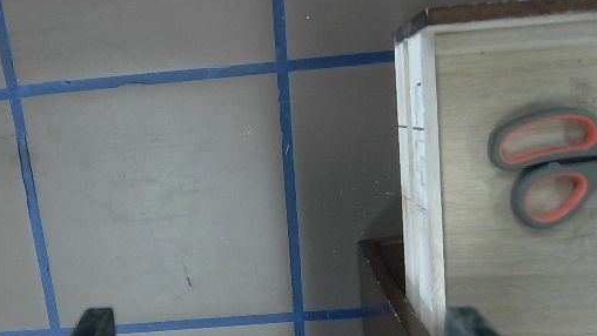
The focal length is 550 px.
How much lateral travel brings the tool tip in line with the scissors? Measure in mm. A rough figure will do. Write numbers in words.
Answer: right by one hundred ninety-four millimetres
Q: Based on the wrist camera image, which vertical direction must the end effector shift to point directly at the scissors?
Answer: up
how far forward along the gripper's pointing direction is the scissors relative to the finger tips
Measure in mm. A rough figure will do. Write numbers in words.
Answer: two hundred nineteen millimetres
